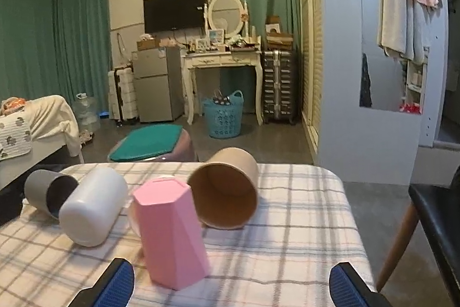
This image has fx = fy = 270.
what depth is the brown cup at pixel (224, 185) at
Use inches. Answer: The brown cup at pixel (224, 185) sits about 15.4 in away.
narrower than 0.9 in, the pink hexagonal plastic cup at pixel (163, 211)? Answer: no
the pink hexagonal plastic cup at pixel (163, 211) vs the white cup at pixel (88, 215), which is further away Answer: The more distant is the white cup.
